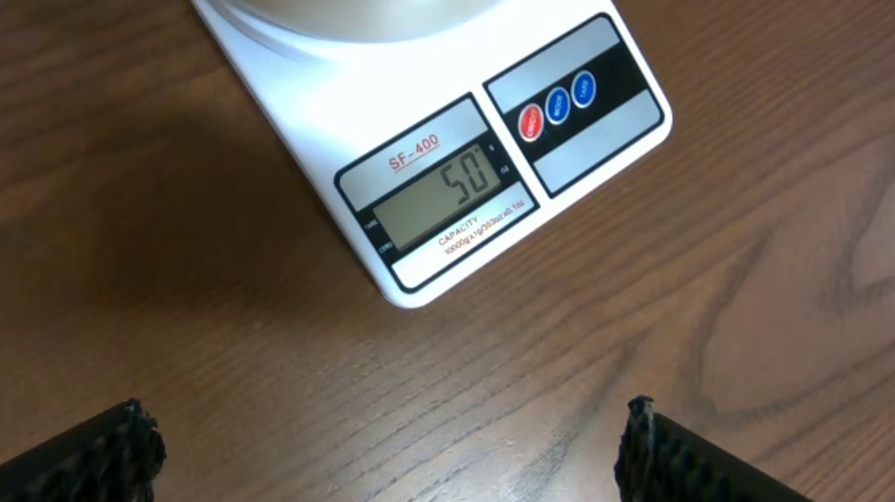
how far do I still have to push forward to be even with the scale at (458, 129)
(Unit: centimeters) 13.9cm.
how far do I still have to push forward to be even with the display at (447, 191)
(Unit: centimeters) 12.6cm.
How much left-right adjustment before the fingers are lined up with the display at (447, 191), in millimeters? 22mm to the right.
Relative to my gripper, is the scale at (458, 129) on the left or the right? Right.
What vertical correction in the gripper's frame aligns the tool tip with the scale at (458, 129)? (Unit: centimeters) 2.7cm up.
